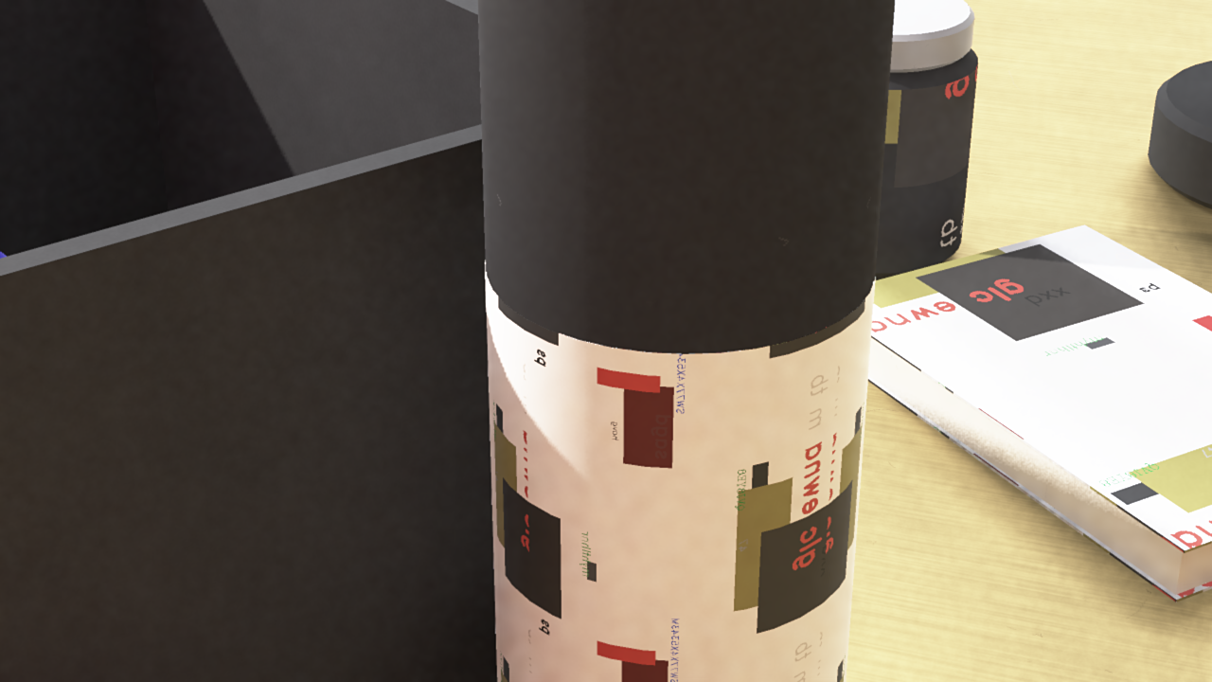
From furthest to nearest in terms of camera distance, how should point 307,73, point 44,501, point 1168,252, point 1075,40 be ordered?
1. point 1075,40
2. point 1168,252
3. point 307,73
4. point 44,501

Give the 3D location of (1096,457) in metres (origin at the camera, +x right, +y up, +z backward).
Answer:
(0.157, -0.037, -0.635)

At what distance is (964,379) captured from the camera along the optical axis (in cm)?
68.1

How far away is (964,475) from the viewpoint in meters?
0.66

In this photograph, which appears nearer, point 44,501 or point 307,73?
point 44,501

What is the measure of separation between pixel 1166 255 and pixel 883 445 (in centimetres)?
20.2

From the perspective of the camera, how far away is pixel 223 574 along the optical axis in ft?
1.56

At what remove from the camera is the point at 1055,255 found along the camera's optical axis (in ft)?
2.52

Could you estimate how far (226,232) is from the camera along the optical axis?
43.8 centimetres

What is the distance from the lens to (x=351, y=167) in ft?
1.50

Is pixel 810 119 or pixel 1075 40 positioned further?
pixel 1075 40

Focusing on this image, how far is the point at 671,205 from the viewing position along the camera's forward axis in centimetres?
39.5

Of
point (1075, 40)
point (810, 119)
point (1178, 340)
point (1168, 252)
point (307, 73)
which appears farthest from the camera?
point (1075, 40)

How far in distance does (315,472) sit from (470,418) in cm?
4.5

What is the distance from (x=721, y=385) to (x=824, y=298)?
1.12 inches

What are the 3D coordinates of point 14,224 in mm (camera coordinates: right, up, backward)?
(-218, 43, -730)

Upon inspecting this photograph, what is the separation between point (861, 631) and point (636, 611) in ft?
0.53

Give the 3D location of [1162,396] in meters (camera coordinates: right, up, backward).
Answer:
(0.188, -0.019, -0.670)

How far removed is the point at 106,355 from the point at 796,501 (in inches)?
6.06

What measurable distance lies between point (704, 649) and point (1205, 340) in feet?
1.08

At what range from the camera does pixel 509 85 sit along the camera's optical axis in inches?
15.87

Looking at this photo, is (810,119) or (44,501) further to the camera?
(44,501)

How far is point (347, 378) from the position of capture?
1.560 feet
